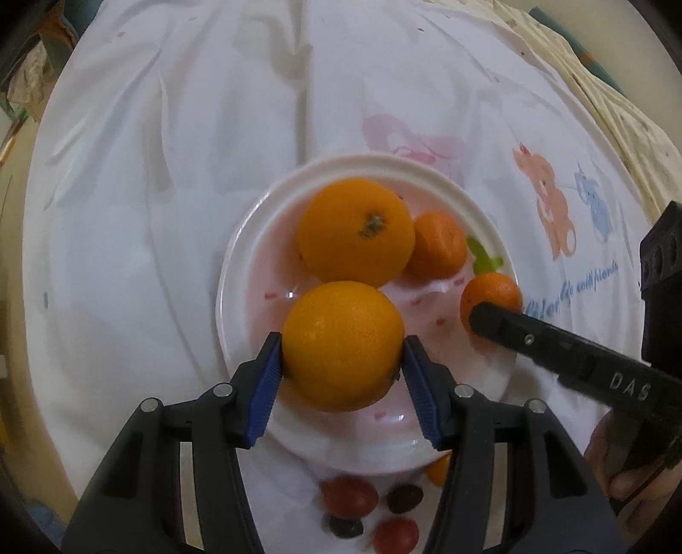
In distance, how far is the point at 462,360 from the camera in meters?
0.164

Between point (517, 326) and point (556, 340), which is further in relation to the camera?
point (517, 326)

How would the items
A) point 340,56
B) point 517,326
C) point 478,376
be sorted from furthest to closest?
point 340,56 → point 478,376 → point 517,326

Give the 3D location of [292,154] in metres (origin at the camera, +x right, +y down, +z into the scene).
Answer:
(-0.033, -0.079, 0.159)

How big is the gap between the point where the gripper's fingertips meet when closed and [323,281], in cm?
3.3

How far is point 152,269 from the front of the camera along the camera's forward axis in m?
0.119

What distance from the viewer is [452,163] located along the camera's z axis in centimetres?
19.7

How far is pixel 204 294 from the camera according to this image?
12.4 centimetres

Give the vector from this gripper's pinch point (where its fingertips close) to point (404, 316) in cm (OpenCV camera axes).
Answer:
(4.1, -0.7, 3.6)

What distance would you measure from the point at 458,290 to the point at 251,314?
14.1cm

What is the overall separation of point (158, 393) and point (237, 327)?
0.063 m

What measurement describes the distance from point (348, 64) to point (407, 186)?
0.473ft

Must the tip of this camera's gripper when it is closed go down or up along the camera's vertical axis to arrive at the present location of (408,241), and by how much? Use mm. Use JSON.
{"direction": "up", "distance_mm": 51}

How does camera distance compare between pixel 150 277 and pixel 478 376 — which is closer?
pixel 150 277

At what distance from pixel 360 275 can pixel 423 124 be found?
0.542 feet

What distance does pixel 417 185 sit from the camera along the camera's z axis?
171 mm

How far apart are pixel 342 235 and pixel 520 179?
211mm

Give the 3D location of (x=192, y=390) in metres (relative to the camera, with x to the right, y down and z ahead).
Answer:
(-0.079, 0.061, 0.113)

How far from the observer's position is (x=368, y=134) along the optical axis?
186 millimetres

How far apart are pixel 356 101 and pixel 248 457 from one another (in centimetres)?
26.8

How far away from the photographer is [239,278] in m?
0.126

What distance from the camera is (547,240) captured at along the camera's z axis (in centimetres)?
19.7

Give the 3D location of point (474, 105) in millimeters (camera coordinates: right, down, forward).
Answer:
(147, -188, 221)

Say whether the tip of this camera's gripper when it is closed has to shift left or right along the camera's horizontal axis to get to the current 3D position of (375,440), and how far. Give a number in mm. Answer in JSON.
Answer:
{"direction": "right", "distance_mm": 19}

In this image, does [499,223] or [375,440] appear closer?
[375,440]

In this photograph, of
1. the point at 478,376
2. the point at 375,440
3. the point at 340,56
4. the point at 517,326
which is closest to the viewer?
the point at 517,326

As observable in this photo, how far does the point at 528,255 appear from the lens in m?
0.188
